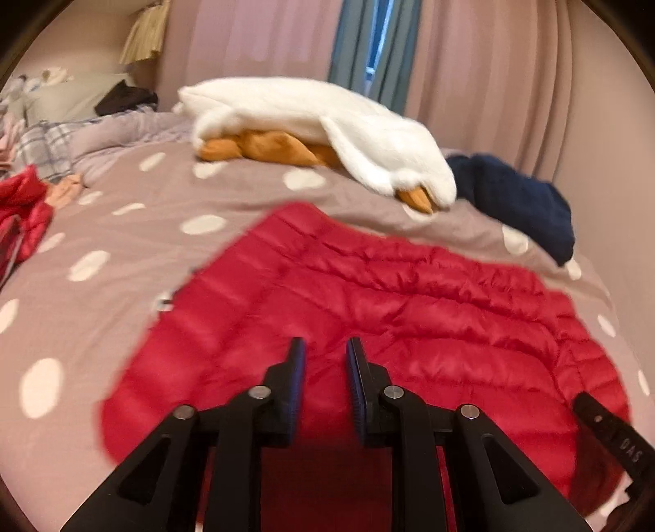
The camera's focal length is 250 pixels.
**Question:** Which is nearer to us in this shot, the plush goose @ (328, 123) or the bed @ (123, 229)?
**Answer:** The bed.

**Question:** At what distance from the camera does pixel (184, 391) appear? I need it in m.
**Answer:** 0.089 m.

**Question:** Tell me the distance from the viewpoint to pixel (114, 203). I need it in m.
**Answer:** 0.361 m.

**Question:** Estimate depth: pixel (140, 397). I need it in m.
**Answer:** 0.079 m.

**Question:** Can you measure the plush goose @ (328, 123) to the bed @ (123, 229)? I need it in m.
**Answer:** 0.394 m.

